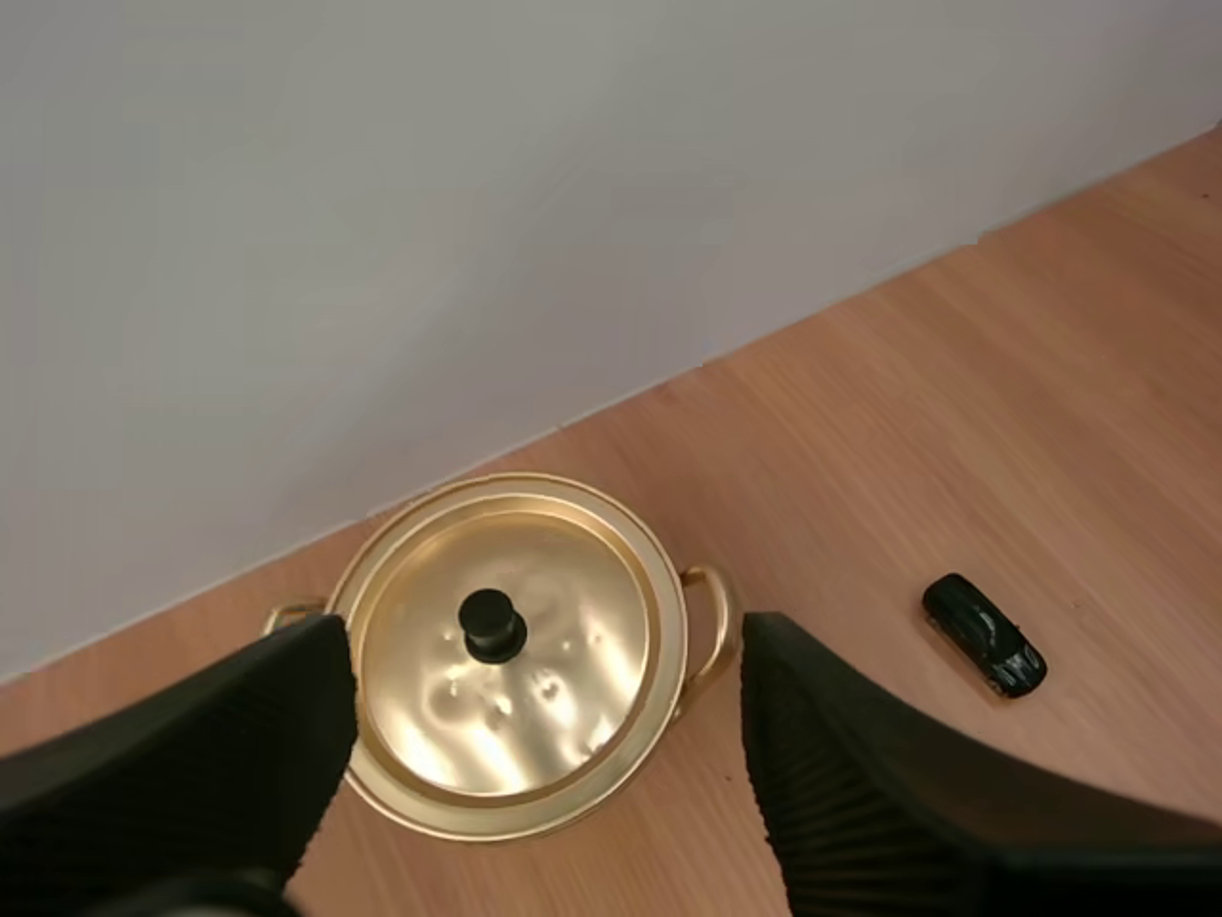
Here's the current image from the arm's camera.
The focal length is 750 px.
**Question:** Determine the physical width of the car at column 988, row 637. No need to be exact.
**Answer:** Roughly 29 mm.

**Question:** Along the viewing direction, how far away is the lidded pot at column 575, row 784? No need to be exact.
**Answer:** Roughly 302 mm.

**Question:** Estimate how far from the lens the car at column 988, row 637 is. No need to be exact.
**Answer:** Roughly 375 mm.

